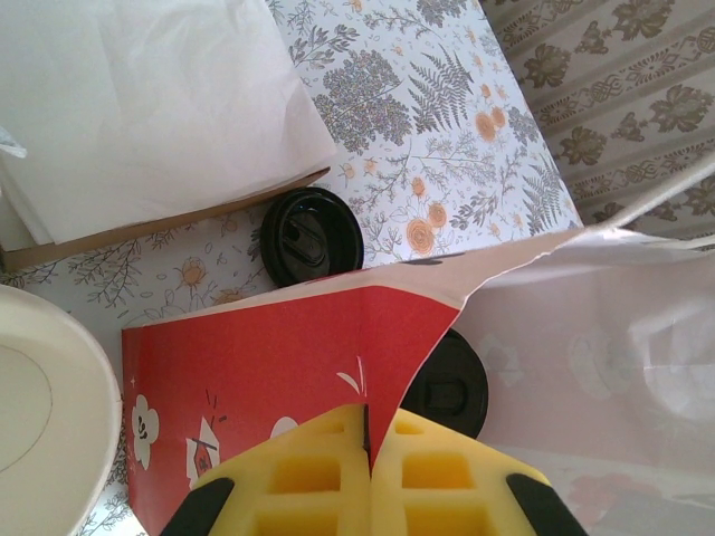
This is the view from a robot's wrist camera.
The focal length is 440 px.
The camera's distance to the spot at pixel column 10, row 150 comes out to 22.0 centimeters.
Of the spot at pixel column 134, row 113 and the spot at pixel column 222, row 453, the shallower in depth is the spot at pixel column 222, row 453.
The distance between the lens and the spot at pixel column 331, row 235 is 37.7 centimeters.
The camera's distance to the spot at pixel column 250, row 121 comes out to 30.8 centimeters.
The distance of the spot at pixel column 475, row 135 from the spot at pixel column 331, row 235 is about 28.9 centimeters.
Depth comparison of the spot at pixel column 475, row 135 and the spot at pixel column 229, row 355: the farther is the spot at pixel column 475, row 135.
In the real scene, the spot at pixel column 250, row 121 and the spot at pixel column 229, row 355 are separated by 21.0 centimeters, point to point.
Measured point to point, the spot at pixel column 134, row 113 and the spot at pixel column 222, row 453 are 21.6 centimeters apart.
